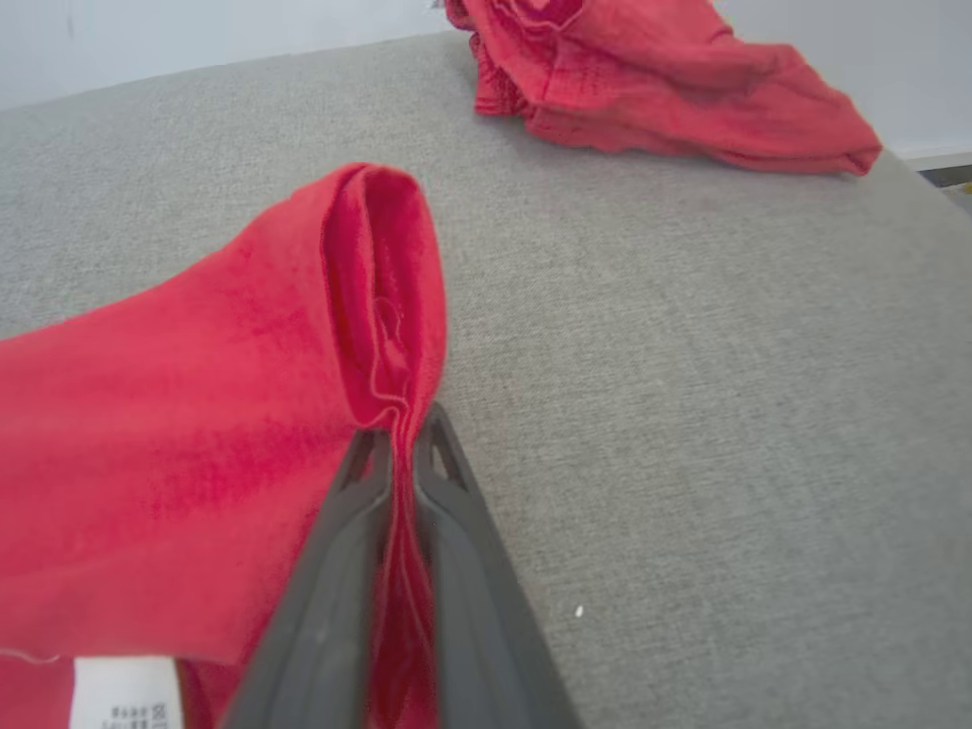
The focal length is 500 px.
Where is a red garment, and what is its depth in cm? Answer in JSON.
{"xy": [625, 74], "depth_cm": 18.7}
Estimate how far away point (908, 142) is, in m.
0.61
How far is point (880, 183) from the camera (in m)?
0.20
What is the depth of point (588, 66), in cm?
18.6
